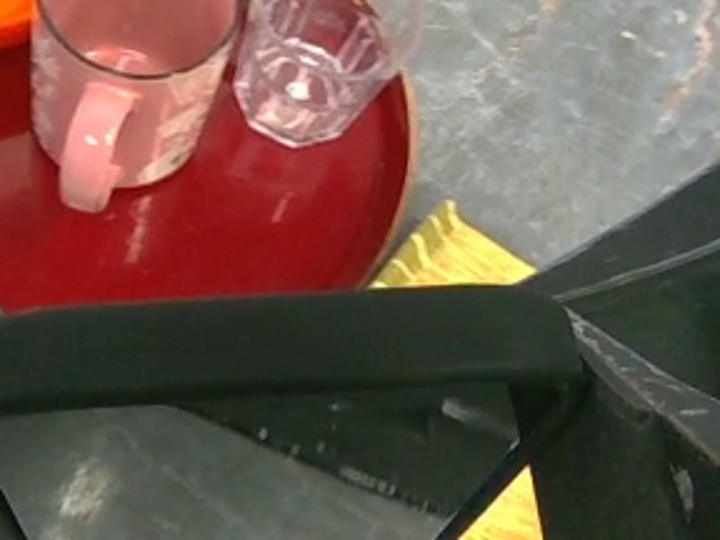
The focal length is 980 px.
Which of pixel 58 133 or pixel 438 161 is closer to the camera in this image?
pixel 58 133

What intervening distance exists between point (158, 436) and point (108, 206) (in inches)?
15.39

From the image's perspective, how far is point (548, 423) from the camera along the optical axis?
0.418 ft

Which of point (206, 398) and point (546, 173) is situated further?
point (546, 173)

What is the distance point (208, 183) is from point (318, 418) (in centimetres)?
40.6

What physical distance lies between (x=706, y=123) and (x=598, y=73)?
7.7cm

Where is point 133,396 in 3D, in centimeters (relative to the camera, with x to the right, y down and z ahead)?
(-2.4, 1.3, 10.2)

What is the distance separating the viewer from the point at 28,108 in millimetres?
488

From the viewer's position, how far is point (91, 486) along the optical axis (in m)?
0.12

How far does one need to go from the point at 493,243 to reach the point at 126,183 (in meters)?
0.19

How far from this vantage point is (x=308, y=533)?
0.16 meters

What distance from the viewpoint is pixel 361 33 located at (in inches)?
20.38

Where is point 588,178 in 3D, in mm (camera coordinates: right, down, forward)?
(134, -54, 588)

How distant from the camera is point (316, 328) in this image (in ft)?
0.35

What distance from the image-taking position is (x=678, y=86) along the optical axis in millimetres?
634

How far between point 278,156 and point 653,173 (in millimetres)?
234

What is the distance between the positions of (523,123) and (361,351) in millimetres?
498

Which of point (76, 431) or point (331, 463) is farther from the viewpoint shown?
point (331, 463)

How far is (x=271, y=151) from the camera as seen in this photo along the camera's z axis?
20.66 inches

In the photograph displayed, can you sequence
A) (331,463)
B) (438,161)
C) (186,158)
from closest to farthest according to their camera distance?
1. (331,463)
2. (186,158)
3. (438,161)

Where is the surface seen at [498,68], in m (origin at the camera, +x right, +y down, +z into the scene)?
(0.083, -0.122, 0.595)

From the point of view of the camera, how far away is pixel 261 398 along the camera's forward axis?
10.5 cm

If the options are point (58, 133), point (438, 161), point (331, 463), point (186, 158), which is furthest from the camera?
point (438, 161)
